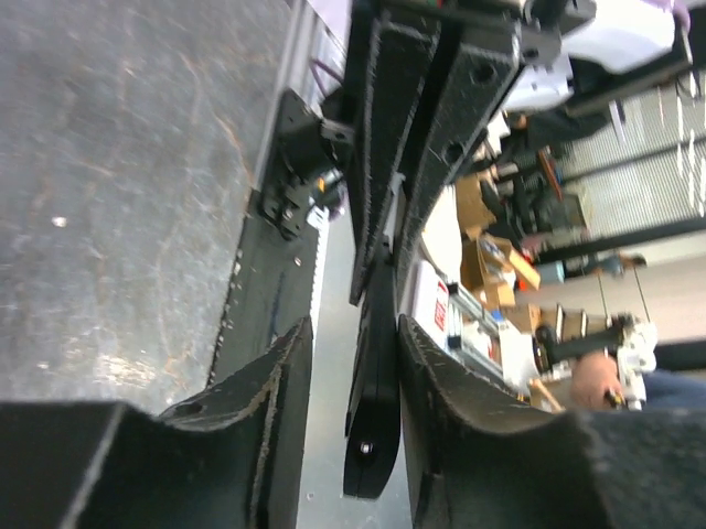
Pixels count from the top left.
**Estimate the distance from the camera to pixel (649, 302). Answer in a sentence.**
In this image, the depth of pixel (649, 302) is roughly 135.6 inches.

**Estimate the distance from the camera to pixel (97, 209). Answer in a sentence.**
In this image, the depth of pixel (97, 209) is roughly 12.7 inches.

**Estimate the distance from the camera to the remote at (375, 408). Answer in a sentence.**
In this image, the depth of the remote at (375, 408) is roughly 4.3 inches.

